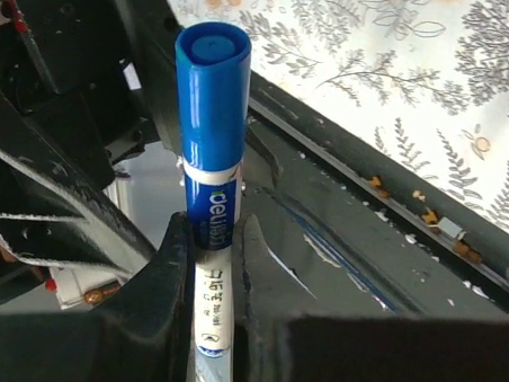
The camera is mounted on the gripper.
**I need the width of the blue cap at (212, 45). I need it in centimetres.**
About 1.4 cm across.

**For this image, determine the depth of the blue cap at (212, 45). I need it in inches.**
Somewhere near 3.7 in.

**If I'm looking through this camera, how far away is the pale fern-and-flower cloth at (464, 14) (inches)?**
9.5 in.

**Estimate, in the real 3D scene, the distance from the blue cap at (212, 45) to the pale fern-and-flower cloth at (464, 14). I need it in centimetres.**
Somewhere around 20.1 cm.

